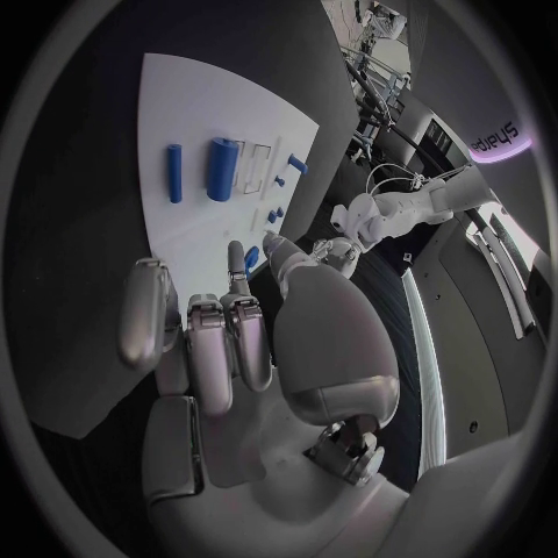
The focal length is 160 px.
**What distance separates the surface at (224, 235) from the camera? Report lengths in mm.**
roughly 277 mm

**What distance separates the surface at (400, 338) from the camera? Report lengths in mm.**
roughly 1318 mm

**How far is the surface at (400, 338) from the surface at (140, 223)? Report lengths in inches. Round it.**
roughly 78 in

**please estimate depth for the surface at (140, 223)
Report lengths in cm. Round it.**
roughly 13 cm

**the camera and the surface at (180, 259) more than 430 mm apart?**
no

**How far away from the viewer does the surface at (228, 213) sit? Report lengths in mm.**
roughly 252 mm

